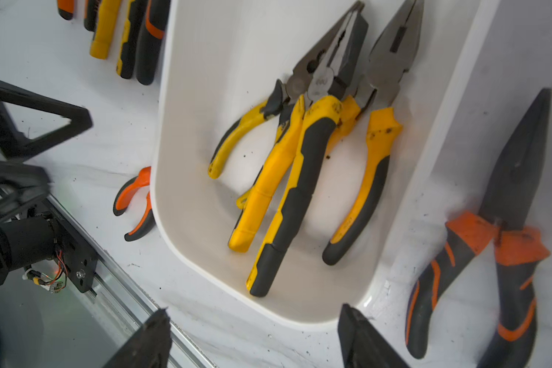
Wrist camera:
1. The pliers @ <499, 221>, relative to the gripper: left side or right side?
I'm going with right.
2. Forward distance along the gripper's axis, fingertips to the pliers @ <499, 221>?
5.3 cm or so.
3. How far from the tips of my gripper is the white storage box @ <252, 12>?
21.1 cm away.
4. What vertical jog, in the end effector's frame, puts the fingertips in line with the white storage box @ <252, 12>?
It's 11.3 cm up.
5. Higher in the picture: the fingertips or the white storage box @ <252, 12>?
The white storage box @ <252, 12> is higher in the picture.
